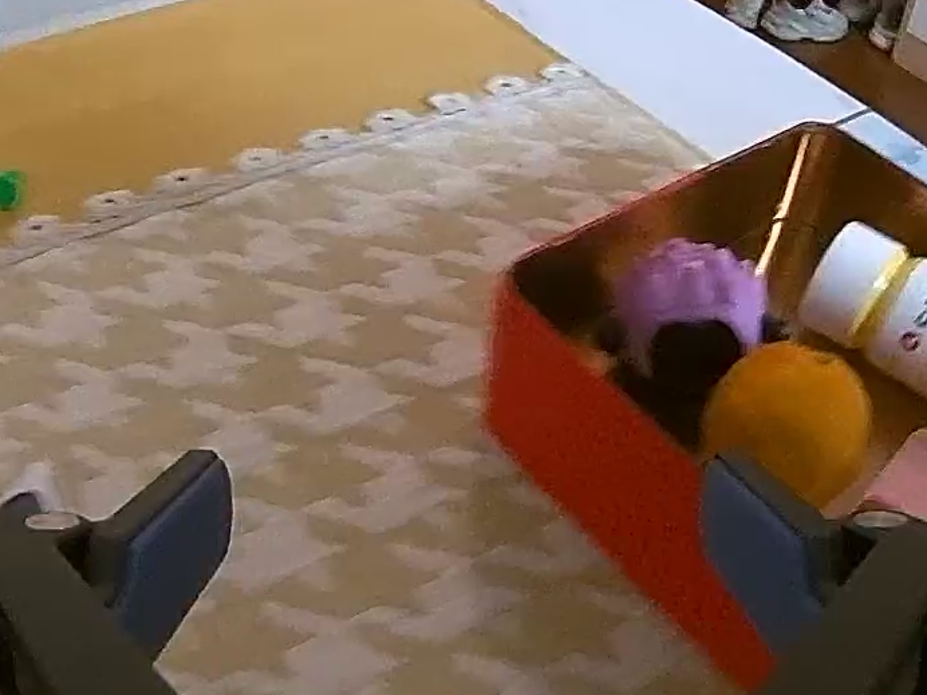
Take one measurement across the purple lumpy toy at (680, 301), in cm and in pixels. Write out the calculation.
Real size ≈ 5.2 cm
Opposite edges: (618, 317), (763, 281)
Size in the image = √((763 − 618)² + (317 − 281)²) = 149 px
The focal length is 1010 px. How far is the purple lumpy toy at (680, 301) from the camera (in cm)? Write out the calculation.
Distance = focal length × real size ÷ size in the image = 1010 × 5.2 ÷ 149 = 35.2 cm
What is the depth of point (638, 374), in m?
0.343
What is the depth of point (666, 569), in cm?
27.9
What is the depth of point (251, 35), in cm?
53.8
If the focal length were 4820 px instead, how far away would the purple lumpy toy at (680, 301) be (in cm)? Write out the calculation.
Distance = focal length × real size ÷ size in the image = 4820 × 5.2 ÷ 149 = 168.2 cm
